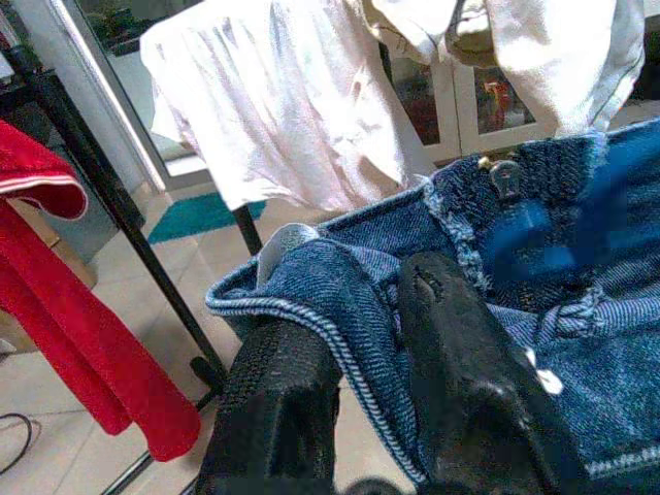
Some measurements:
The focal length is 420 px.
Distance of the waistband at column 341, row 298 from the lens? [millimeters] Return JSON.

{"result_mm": 74}

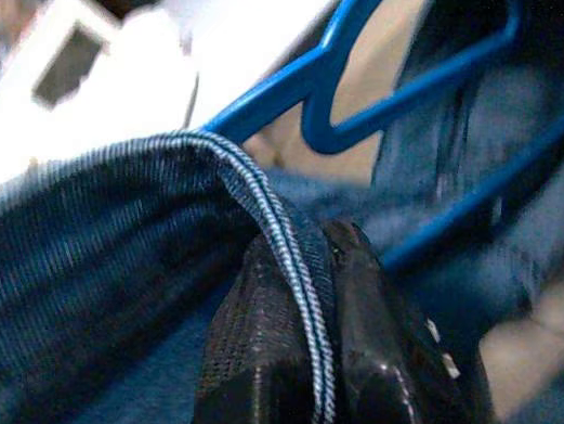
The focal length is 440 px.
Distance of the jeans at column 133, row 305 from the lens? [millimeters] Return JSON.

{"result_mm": 93}

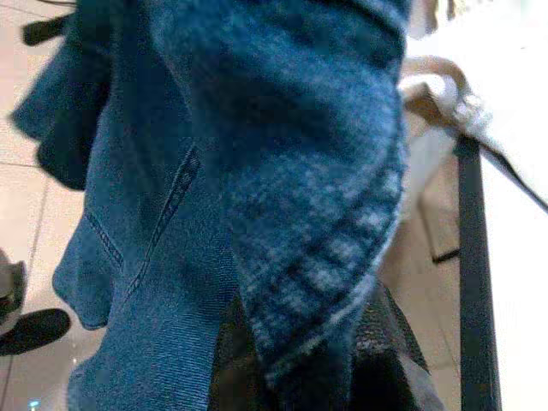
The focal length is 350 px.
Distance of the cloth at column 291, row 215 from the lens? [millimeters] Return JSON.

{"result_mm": 57}

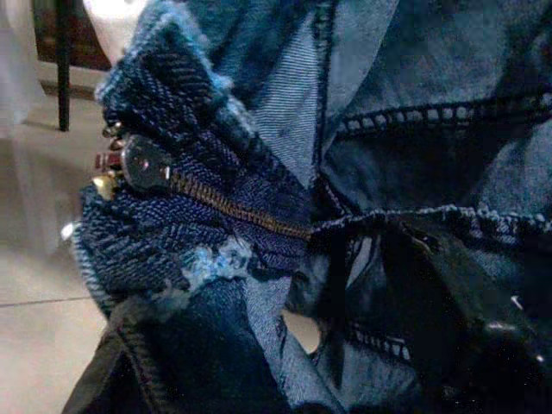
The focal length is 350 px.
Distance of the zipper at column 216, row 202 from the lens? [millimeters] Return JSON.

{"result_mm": 74}

